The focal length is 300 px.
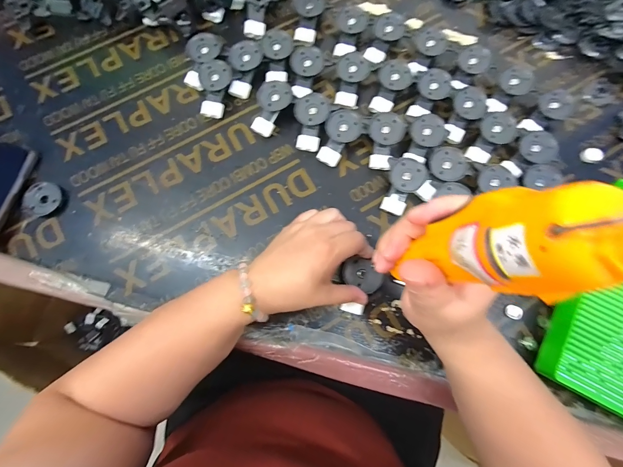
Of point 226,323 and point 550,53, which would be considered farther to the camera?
point 550,53

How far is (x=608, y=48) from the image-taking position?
413 mm

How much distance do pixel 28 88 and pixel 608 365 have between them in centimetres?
78.0

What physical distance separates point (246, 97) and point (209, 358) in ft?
1.070

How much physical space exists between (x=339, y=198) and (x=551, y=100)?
33.7cm

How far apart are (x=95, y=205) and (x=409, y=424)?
0.566 meters

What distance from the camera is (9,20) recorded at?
1.332ft

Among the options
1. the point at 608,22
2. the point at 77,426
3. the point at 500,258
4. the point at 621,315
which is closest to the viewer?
the point at 500,258

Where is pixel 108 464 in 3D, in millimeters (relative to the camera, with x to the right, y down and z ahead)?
(-177, 202, 259)

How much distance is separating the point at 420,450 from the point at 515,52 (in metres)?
0.621

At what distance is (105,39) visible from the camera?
42.0 cm

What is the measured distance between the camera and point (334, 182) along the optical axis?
0.382m

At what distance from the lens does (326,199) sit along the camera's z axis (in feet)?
1.230

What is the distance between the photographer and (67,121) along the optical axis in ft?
1.286

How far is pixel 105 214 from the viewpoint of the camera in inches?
14.30

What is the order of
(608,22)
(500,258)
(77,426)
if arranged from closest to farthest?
(500,258) → (77,426) → (608,22)

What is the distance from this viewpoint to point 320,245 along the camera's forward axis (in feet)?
0.911

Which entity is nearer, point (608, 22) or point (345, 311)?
point (345, 311)

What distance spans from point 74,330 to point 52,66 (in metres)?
0.603

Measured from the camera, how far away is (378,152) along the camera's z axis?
0.378 meters

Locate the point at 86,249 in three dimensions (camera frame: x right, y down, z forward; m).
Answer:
(-0.270, 0.019, 0.356)

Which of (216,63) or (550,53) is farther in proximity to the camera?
(550,53)

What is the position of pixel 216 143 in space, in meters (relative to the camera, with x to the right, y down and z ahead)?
(-0.125, -0.119, 0.391)
